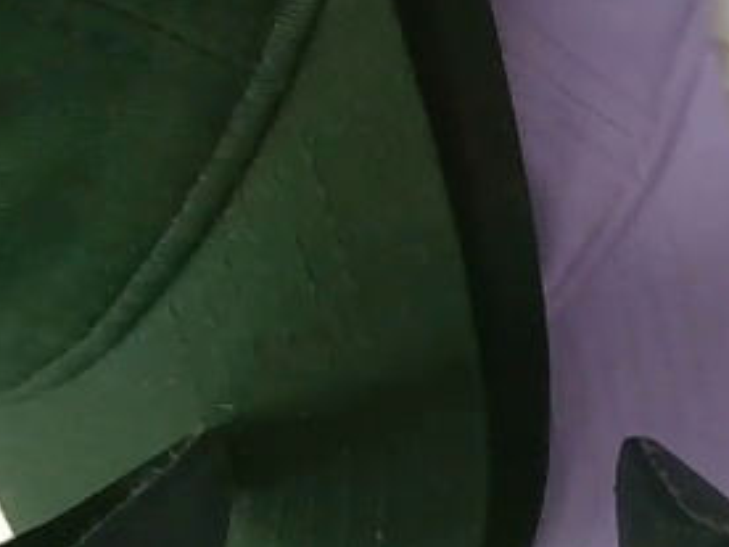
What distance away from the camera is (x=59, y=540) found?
103 mm

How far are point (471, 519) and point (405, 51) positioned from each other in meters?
0.068

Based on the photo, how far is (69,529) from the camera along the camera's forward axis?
0.345ft

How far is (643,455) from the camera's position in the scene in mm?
132

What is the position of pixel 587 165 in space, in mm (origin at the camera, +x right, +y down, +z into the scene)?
(35, -17, 162)

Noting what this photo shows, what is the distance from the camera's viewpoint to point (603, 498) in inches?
6.60

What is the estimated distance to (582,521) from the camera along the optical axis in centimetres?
16.9

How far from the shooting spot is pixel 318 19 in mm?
138

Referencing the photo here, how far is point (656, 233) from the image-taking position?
164mm

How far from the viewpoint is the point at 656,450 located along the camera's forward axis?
0.134m

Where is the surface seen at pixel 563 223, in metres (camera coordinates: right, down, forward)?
(0.032, -0.008, 0.162)

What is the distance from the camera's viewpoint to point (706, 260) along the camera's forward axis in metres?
0.164

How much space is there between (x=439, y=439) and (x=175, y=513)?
0.043 m

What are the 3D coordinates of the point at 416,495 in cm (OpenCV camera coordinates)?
(0.8, 3.3, 15.4)
